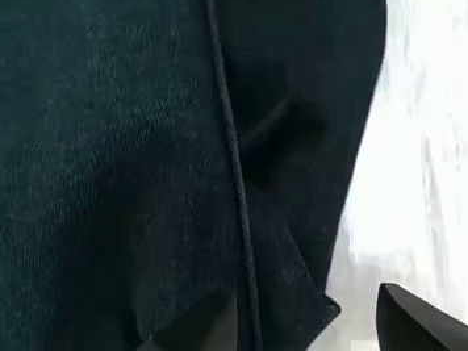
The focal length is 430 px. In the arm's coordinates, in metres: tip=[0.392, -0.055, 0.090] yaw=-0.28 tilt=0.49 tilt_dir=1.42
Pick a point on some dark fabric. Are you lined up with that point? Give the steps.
Dark fabric: at (138, 116)
Spot straight below the gripper: (300, 296)
Gap right in the image ≈ -0.057 m
Gap up in the image ≈ 0.064 m
Image right, in the arm's axes = (cos(yaw), sin(yaw)) = (cos(-0.28), sin(-0.28)) = (0.961, -0.276)
Image up, in the arm's axes = (-sin(yaw), cos(yaw)) = (0.276, 0.961)
Move = gap right × image right + gap up × image up = -0.057 × (0.961, -0.276) + 0.064 × (0.276, 0.961) = (-0.037, 0.077) m
New position = tip + move = (0.392, -0.055) + (-0.037, 0.077) = (0.355, 0.022) m
Length of the move = √((-0.037)² + 0.077²) = 0.085 m
Lined up (within 0.02 m)? 0.085 ≥ 0.02, so no
